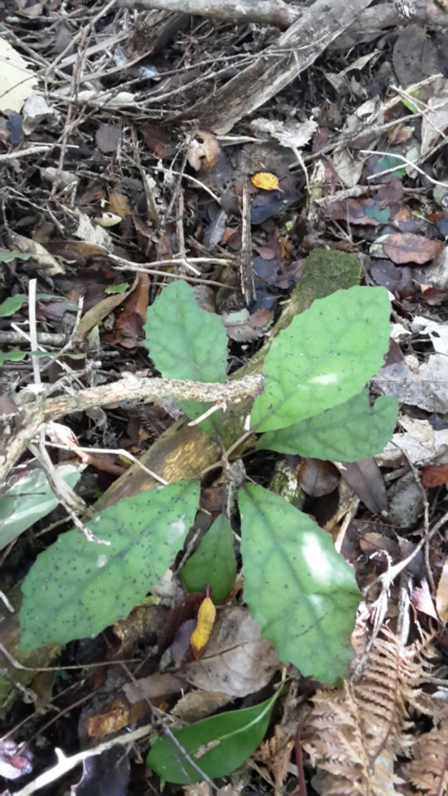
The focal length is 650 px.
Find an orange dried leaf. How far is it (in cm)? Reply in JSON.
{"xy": [202, 626], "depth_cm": 29.2}
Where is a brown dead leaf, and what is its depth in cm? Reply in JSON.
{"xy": [233, 657], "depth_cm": 28.9}
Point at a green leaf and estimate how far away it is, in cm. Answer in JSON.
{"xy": [297, 584], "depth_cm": 27.3}
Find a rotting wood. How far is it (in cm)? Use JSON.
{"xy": [193, 440], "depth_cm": 32.7}
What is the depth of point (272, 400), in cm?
29.9
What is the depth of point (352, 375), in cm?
28.7
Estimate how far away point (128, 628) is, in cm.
29.8
